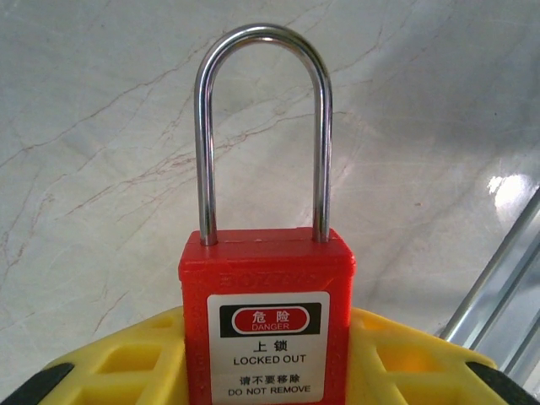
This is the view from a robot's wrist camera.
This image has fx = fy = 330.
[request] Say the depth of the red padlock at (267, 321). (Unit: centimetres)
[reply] Around 7.2 cm.
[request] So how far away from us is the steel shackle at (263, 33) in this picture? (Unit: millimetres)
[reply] Around 67 mm.
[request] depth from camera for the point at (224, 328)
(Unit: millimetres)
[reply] Around 72 mm.
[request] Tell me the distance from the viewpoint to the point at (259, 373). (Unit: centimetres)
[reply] Around 7.4 cm.
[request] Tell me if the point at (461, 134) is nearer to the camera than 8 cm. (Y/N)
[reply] N.
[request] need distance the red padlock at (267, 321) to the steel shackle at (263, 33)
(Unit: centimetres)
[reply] Around 6.0 cm.
